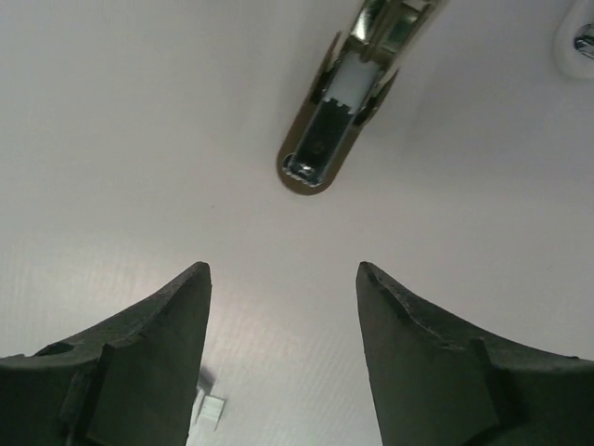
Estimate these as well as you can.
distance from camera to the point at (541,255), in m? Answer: 0.19
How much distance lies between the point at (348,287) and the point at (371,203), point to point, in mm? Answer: 44
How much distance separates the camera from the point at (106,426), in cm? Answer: 6
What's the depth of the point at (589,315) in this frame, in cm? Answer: 19
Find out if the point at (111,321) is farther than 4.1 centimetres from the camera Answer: Yes.
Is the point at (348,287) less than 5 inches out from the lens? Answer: No.
